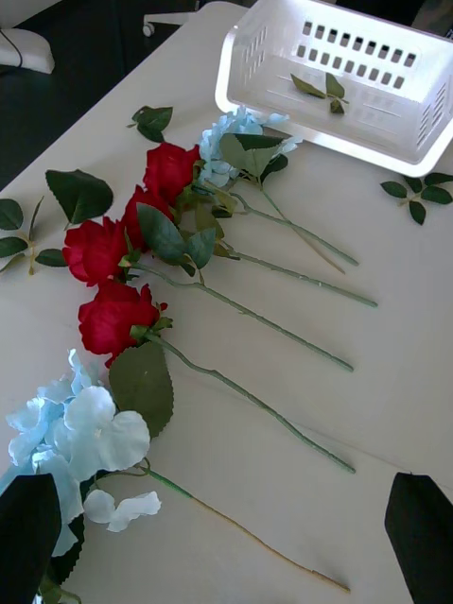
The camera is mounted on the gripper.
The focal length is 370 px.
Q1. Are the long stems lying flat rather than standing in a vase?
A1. Yes, the stems are lying flat on the table.

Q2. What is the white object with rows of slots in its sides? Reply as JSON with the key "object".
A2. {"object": "plastic basket"}

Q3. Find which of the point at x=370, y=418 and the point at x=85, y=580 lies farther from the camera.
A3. The point at x=370, y=418 is further.

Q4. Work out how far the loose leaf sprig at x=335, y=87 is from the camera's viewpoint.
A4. That's 697 mm.

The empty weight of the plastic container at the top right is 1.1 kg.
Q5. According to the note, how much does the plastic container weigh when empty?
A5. The plastic container weighs 1.1 kg when empty.

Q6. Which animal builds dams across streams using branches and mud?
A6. The beaver builds dams from branches and mud.

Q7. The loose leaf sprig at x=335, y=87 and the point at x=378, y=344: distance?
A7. Around 523 mm.

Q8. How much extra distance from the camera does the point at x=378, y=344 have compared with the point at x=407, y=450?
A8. The point at x=378, y=344 sits 61 mm further back.

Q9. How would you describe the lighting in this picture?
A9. Dim and soft, with slight shadows

